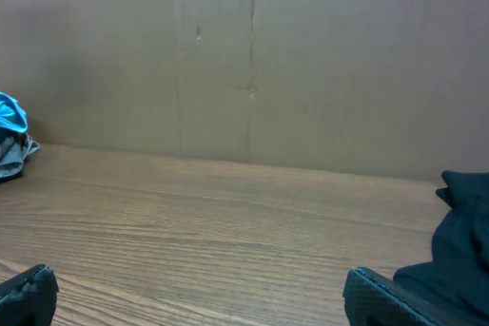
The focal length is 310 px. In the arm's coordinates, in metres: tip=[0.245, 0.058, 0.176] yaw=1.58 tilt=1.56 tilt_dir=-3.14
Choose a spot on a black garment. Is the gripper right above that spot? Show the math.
Black garment: at (459, 281)
Where the gripper would land: below the image
Error right in the image ≈ 0.271 m
Error up in the image ≈ 0.171 m
Image right, in the arm's axes = (cos(yaw), sin(yaw)) = (cos(1.58), sin(1.58)) = (-0.009, 1.000)
Image up, in the arm's axes = (-sin(yaw), cos(yaw)) = (-1.000, -0.009)
Move = error right × image right + error up × image up = 0.271 × (-0.009, 1.000) + 0.171 × (-1.000, -0.009) = (-0.173, 0.269) m
Goal = tip + move = (0.245, 0.058) + (-0.173, 0.269) = (0.072, 0.327) m
Distance to move = √((-0.173)² + 0.269²) = 0.320 m
Lined up (within 0.02 m)? 0.320 ≥ 0.02, so no
